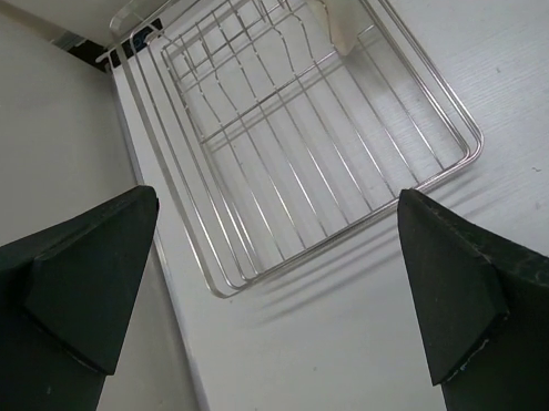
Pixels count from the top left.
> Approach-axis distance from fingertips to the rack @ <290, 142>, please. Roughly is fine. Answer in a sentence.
Along the gripper's pointing direction, the rack @ <290, 142> lies ahead of the fingertips by 28 centimetres.
